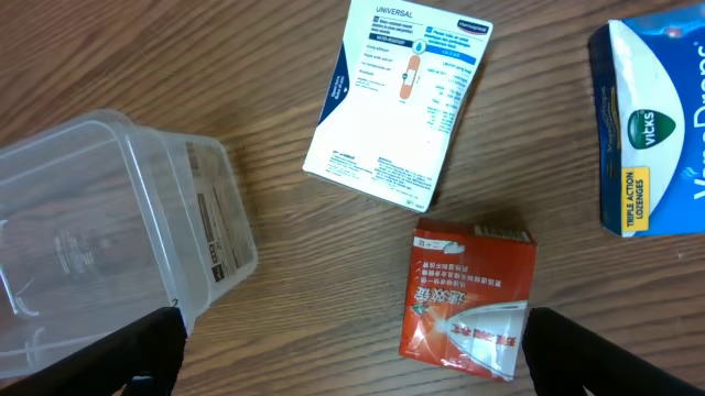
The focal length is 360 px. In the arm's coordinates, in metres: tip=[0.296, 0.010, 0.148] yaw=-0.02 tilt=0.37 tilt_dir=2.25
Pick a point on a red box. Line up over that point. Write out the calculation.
Red box: pixel (474, 262)
Where the gripper would land: (406, 214)
Offset right in the image ≈ 0.043 m
Offset up in the image ≈ -0.020 m
Image right, in the arm's axes = (cos(yaw), sin(yaw)) = (cos(-0.02), sin(-0.02)) = (1.000, -0.020)
Image up, in the arm's axes = (-sin(yaw), cos(yaw)) = (0.020, 1.000)
Move = offset right × image right + offset up × image up = 0.043 × (1.000, -0.020) + (-0.020) × (0.020, 1.000) = (0.043, -0.021) m
New position = tip + move = (0.296, 0.010) + (0.043, -0.021) = (0.339, -0.011) m
Distance to move = √(0.043² + (-0.021)²) = 0.048 m
Lined up to begin with (within 0.02 m)? 0.048 ≥ 0.02, so no
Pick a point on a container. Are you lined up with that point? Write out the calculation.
Container: pixel (128, 243)
Where the gripper would land: (406, 214)
Offset right in the image ≈ -0.248 m
Offset up in the image ≈ -0.042 m
Image right, in the arm's axes = (cos(yaw), sin(yaw)) = (cos(-0.02), sin(-0.02)) = (1.000, -0.020)
Image up, in the arm's axes = (-sin(yaw), cos(yaw)) = (0.020, 1.000)
Move = offset right × image right + offset up × image up = -0.248 × (1.000, -0.020) + (-0.042) × (0.020, 1.000) = (-0.249, -0.037) m
New position = tip + move = (0.296, 0.010) + (-0.249, -0.037) = (0.047, -0.027) m
Distance to move = √((-0.249)² + (-0.037)²) = 0.252 m
Lined up (within 0.02 m)? 0.252 ≥ 0.02, so no
